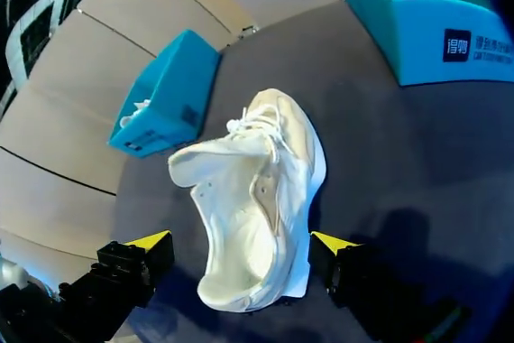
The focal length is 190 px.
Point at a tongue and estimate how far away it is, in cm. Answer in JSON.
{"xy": [199, 161], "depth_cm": 15.8}
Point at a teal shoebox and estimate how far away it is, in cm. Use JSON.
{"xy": [169, 92], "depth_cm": 36.9}
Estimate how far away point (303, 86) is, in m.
0.293
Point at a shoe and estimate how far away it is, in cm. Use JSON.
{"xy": [256, 178], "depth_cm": 15.2}
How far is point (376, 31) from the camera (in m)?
0.181
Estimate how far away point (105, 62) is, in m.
1.238
